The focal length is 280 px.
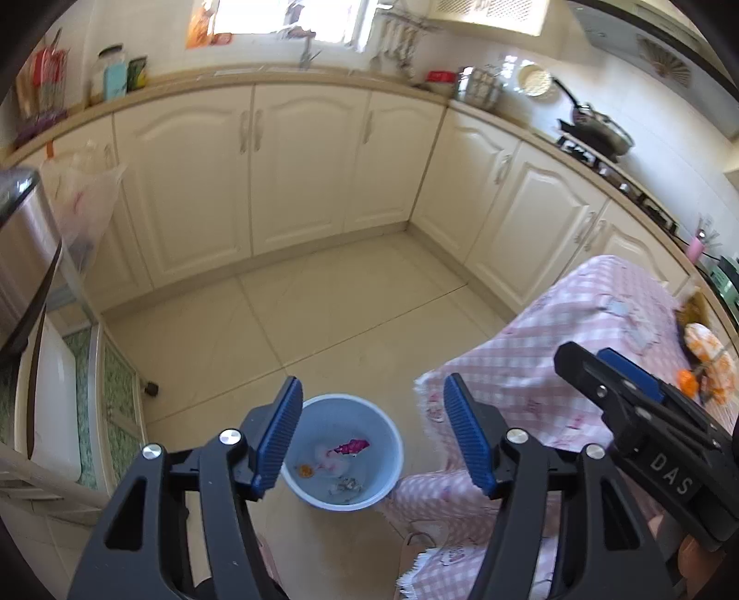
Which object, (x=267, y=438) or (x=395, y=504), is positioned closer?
(x=267, y=438)

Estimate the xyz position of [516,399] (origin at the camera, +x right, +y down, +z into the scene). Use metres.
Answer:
(0.177, 0.112, 0.305)

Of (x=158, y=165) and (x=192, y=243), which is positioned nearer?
(x=158, y=165)

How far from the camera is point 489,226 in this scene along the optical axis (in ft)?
3.75

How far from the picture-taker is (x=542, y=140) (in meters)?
0.78

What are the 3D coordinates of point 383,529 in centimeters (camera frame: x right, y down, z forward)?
(3.2, 60.6, 60.4)

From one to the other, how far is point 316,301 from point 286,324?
161 millimetres

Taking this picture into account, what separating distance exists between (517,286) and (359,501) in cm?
103.3

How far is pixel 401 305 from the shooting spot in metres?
1.19

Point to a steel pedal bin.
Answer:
(23,259)

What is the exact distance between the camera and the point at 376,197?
125.5 cm

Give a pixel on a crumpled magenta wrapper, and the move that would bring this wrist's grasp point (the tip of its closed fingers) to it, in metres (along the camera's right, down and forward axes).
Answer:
[351, 447], offset (-0.053, 0.329, 0.550)

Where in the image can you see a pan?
[596,129]

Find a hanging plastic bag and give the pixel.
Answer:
(88,194)

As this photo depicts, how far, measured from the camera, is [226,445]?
6.7cm

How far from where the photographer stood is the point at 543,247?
96.4cm

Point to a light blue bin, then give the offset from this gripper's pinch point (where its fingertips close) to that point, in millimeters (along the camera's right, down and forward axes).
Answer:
(384, 466), offset (28, 325, 443)

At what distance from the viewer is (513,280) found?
3.724ft

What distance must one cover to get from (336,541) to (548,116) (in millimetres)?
2068

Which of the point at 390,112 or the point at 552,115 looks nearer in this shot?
the point at 390,112

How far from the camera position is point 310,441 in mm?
673

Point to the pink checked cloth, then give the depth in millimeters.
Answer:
[578,323], 248 millimeters

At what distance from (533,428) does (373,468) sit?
1.548 feet
